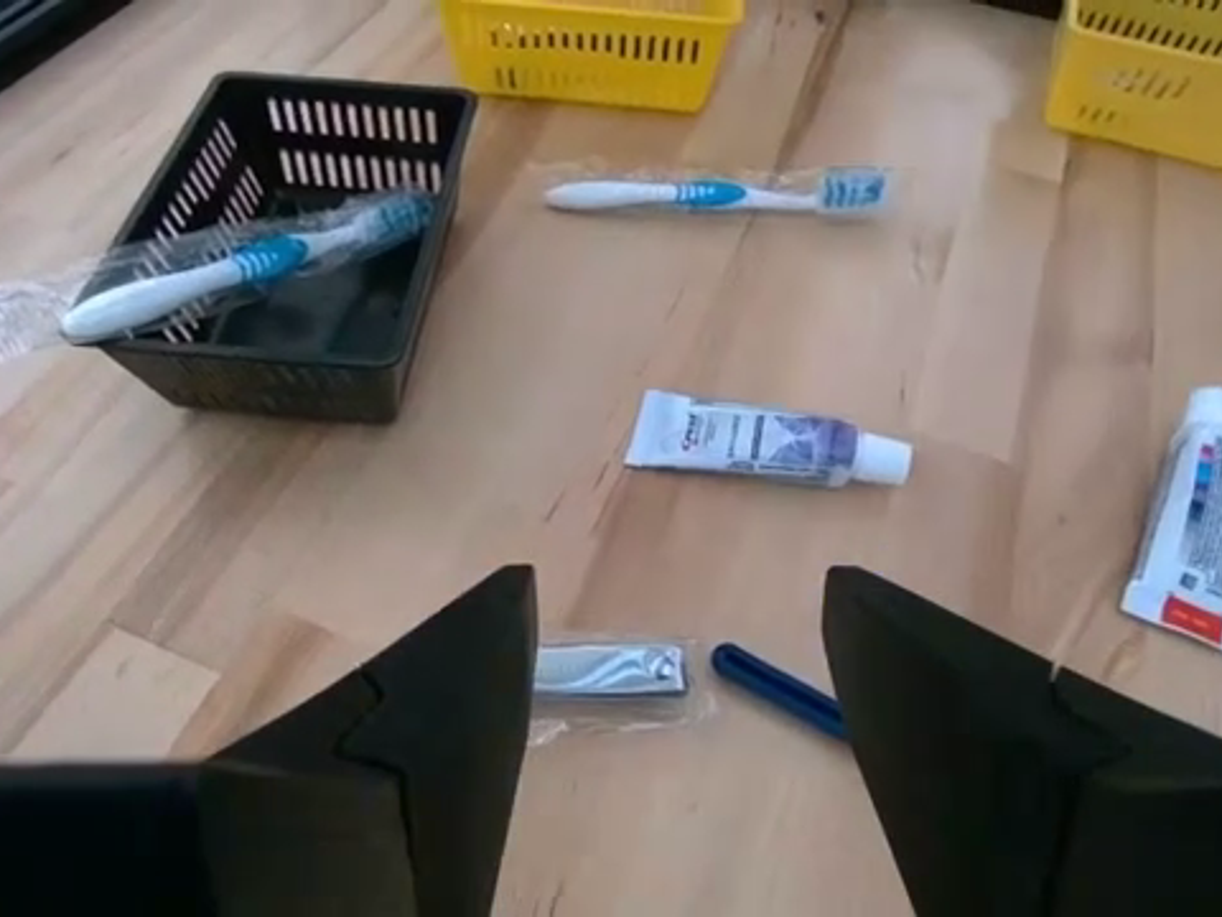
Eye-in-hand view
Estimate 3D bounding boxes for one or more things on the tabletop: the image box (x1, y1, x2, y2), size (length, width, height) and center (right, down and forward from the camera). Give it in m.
white toothpaste tube: [626, 390, 911, 487], [0.097, 0.030, 0.020], [0.056, -0.002, 0.301] m

